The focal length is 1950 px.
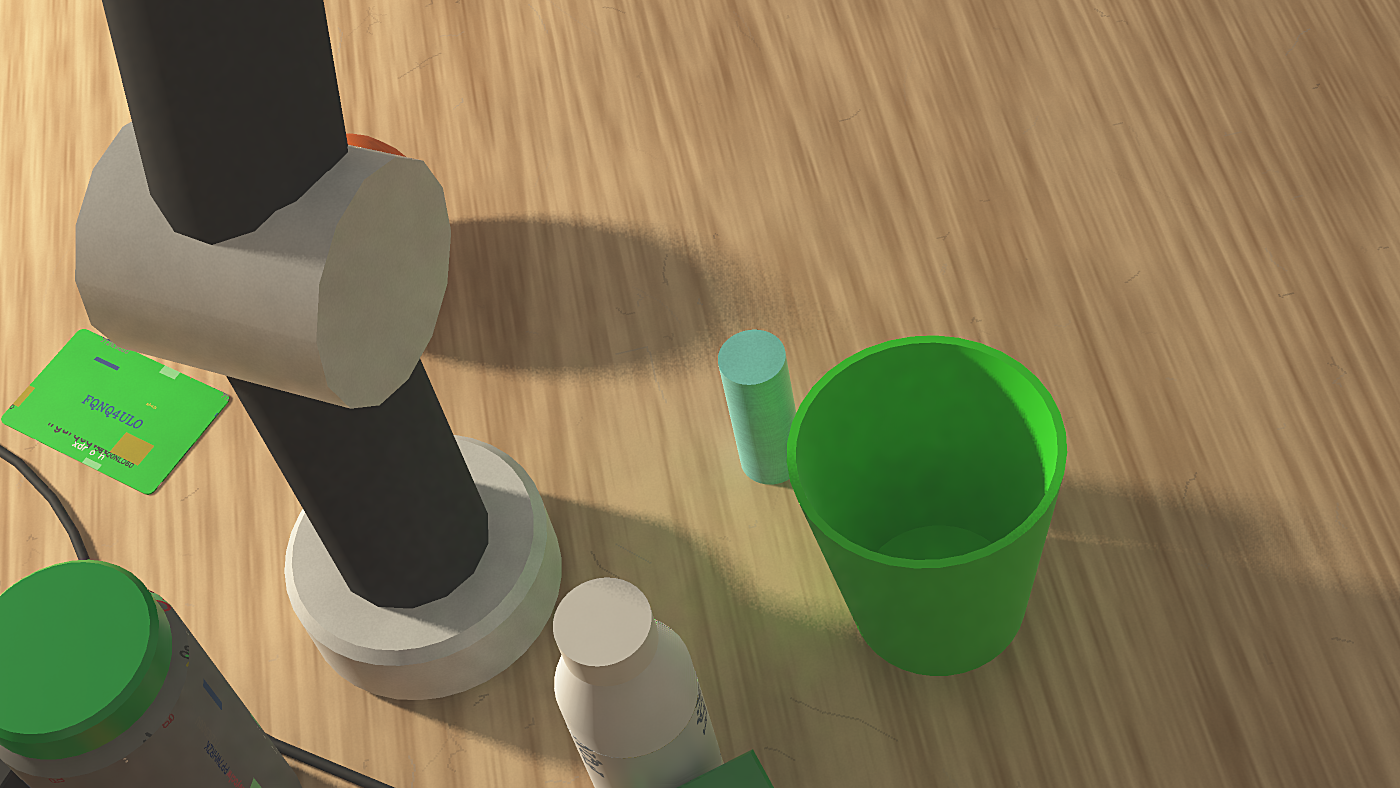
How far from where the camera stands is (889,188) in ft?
2.69

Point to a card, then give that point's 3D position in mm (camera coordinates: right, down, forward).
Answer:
[115,411], at (-243, 7, 809)

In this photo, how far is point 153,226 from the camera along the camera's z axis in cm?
54.8

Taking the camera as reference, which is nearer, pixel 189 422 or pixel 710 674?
pixel 710 674

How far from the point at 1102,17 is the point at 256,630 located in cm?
44.7

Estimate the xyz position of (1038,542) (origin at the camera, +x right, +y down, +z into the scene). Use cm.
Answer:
(10.9, 4.8, 62.6)

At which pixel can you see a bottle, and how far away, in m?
(629, 691), 0.588 m

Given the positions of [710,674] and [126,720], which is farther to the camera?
[710,674]

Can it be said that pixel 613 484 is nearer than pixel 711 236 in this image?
Yes

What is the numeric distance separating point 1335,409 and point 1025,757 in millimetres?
184

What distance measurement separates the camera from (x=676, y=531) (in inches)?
29.03

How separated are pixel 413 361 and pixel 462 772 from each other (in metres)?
0.18

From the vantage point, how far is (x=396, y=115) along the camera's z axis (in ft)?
2.91

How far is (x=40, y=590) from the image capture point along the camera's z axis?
0.59 meters

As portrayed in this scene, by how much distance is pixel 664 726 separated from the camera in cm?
60.0

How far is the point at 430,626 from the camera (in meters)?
0.69

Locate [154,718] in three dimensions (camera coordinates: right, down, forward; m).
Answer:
(-0.162, 0.096, 0.578)

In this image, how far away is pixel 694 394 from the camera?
0.77 metres

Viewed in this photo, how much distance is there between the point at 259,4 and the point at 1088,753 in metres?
0.37
